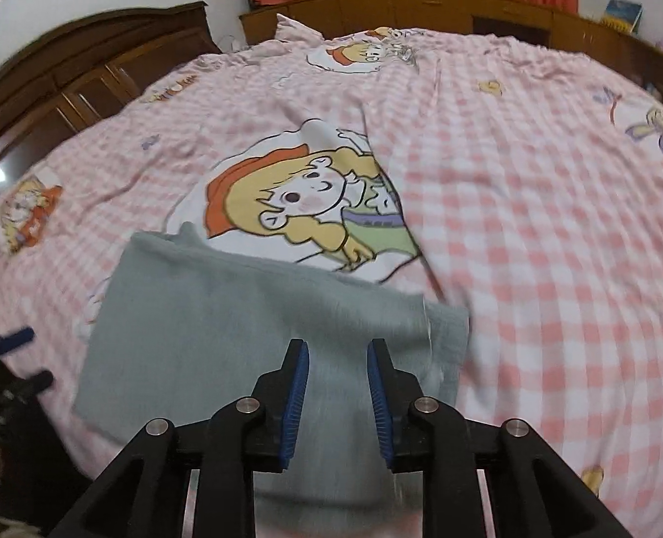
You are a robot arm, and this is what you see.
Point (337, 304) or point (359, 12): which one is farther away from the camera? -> point (359, 12)
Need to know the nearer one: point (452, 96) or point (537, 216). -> point (537, 216)
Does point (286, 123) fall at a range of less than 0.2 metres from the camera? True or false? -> false
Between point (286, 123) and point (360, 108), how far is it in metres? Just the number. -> 0.118
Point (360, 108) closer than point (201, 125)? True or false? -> true
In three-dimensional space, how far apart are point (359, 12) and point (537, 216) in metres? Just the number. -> 2.096
